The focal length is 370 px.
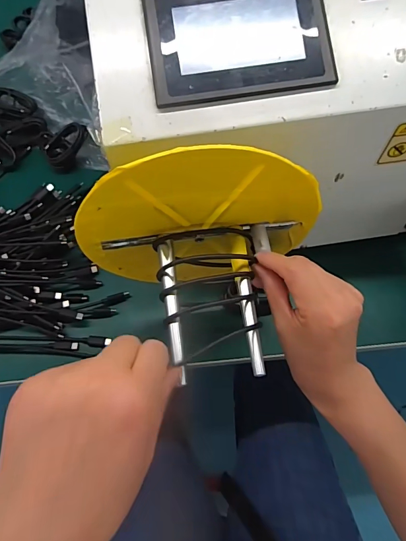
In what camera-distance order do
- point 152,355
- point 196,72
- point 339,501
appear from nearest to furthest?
point 152,355 → point 196,72 → point 339,501

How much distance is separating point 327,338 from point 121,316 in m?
0.272

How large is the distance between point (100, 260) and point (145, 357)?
0.142m

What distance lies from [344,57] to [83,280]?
373mm

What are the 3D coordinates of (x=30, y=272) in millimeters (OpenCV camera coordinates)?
(-216, 0, 457)

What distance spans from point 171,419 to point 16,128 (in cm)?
52.3

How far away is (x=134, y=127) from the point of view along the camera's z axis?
270mm

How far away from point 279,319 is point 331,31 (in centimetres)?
22.6

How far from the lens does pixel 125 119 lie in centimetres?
26.9

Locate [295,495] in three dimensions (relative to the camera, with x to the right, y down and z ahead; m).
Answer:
(0.122, 0.296, 0.526)

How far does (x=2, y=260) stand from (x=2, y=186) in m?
0.151

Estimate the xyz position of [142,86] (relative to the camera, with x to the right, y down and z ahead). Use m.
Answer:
(-0.047, -0.142, 0.270)

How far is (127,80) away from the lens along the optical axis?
26.9cm

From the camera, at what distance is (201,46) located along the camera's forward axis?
26.7 centimetres

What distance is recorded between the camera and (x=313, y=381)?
0.282 meters

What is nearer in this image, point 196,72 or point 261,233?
point 196,72

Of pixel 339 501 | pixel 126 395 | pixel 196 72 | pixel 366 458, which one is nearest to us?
pixel 126 395

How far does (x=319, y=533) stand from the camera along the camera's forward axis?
0.499m

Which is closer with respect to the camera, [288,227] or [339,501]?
[288,227]

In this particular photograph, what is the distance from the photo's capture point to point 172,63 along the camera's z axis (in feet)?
0.872

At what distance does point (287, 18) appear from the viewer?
268 mm

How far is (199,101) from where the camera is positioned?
0.268 meters
